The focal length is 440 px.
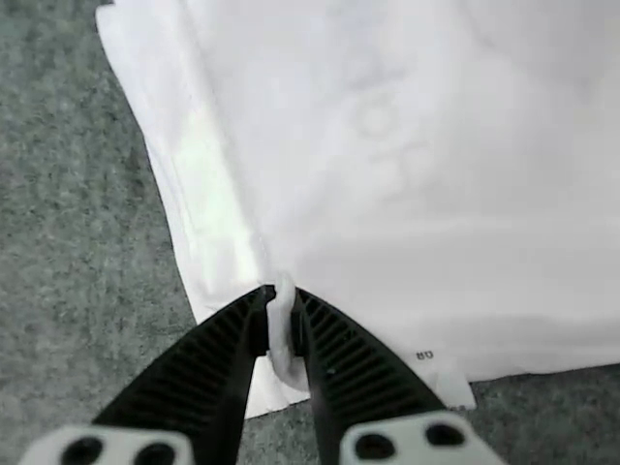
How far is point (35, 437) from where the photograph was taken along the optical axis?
0.157m

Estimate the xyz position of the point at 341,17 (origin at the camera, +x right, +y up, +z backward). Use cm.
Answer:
(1.3, 6.3, -13.3)

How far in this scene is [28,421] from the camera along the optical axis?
15.6 centimetres

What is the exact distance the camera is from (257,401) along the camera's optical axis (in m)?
0.142

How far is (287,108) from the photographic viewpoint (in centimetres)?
13.7

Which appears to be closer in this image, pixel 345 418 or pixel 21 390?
pixel 345 418

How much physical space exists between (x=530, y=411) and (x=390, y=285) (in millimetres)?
62

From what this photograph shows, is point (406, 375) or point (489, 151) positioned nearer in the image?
point (406, 375)

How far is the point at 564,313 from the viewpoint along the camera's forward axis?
132mm

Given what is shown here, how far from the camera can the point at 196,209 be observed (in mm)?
140

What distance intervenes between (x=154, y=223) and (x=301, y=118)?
0.193 ft

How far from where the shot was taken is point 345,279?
0.136 metres

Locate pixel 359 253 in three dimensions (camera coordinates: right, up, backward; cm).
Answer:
(1.9, -0.8, -13.6)

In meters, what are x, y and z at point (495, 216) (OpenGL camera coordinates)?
(0.060, 0.003, -0.135)

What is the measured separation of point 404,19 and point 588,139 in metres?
0.066

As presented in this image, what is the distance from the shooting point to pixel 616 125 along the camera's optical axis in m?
0.131

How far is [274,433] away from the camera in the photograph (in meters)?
0.150

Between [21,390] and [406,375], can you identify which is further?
[21,390]

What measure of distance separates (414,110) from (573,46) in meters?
0.050

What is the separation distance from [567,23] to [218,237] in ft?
0.401

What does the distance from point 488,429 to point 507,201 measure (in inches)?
2.92
